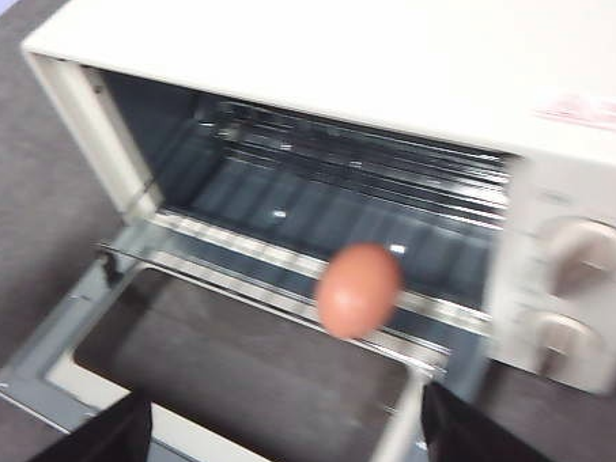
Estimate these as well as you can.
Query: At what distance from the camera does the point at (117, 291) appear, in millimetres? Return JSON.
Result: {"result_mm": 492}
Query: dist the point at (48, 317) to the point at (503, 419), in millimetres? Return JSON.
Result: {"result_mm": 351}
Query: distance from camera to the point at (331, 222), in millimetres? Return JSON.
Result: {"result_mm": 478}
